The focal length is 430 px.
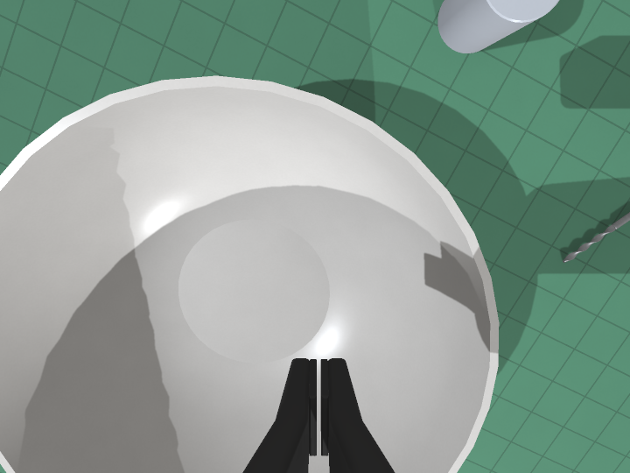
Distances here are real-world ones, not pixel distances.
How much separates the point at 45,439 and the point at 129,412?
0.036m

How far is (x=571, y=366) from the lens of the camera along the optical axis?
23.3 centimetres

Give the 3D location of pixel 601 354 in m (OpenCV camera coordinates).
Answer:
(0.155, 0.063, 0.232)

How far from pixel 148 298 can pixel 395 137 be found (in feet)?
0.480

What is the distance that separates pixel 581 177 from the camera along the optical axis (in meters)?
0.211

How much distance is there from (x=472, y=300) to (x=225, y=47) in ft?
0.505

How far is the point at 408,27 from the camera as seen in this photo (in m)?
0.196

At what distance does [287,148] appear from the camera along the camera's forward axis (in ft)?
0.584

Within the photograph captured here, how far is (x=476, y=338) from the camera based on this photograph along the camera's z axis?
0.158m

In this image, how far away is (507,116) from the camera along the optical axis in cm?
20.5

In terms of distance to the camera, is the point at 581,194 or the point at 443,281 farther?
the point at 581,194

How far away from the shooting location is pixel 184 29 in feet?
0.645

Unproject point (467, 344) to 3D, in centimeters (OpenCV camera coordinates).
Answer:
(5.9, 4.2, 16.6)

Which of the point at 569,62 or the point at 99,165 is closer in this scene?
the point at 99,165

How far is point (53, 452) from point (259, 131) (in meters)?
0.155

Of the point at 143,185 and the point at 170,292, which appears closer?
the point at 143,185

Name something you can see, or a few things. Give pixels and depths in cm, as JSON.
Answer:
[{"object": "cylinder", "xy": [486, 21], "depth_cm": 15.5}, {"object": "bowl", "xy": [230, 283], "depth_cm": 21.9}]

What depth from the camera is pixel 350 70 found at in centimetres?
20.0
